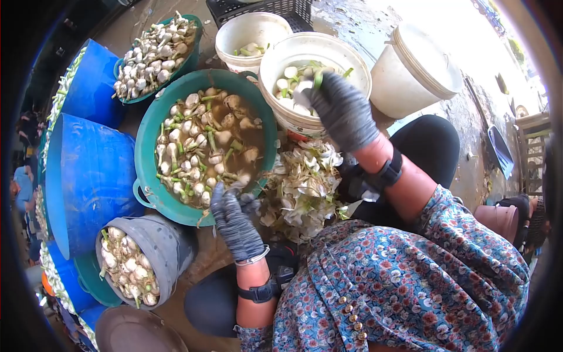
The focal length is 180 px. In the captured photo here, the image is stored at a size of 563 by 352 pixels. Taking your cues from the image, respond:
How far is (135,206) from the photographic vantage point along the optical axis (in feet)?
1.911

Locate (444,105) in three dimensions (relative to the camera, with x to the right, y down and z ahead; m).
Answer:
(0.946, -0.434, 0.663)

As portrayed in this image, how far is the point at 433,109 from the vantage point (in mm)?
669

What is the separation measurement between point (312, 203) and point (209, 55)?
838 millimetres

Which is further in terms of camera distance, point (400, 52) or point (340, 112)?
point (400, 52)

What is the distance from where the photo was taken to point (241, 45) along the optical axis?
0.555m

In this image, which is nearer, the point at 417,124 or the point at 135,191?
the point at 417,124

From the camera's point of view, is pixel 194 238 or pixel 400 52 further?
pixel 194 238

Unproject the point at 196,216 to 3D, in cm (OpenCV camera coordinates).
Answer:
(-29.4, 12.4, 55.4)

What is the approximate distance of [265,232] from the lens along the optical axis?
690 mm

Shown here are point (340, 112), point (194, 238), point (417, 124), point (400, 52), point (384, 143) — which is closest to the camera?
point (340, 112)

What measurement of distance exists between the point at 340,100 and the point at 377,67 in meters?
0.525

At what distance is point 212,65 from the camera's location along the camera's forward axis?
0.675 metres

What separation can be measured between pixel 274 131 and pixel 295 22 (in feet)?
2.221

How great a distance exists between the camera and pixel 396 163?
236 millimetres

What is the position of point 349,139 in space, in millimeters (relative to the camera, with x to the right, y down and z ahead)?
(94, -56, 237)

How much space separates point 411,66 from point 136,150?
97.0cm

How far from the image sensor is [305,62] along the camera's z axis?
20.49 inches

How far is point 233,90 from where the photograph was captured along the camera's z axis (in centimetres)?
56.6

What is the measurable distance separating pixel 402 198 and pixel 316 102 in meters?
0.210

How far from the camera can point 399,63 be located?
15.08 inches

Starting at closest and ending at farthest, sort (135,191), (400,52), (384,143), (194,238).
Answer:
(384,143), (400,52), (135,191), (194,238)

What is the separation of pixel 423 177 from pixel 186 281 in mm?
981
